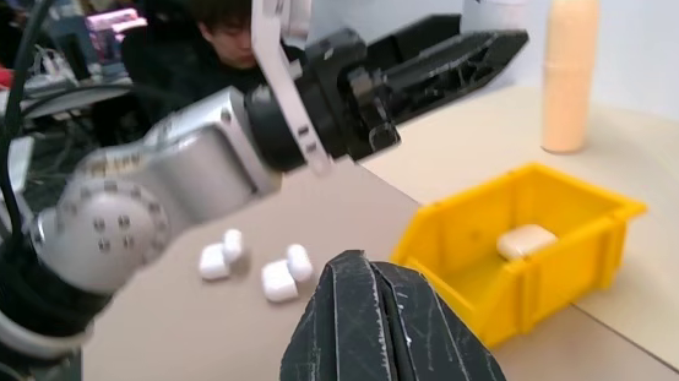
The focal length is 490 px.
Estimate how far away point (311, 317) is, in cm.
7.2
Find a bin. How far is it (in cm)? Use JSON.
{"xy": [501, 295], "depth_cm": 33.1}
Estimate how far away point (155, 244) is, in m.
0.26
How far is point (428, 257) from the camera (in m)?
0.42
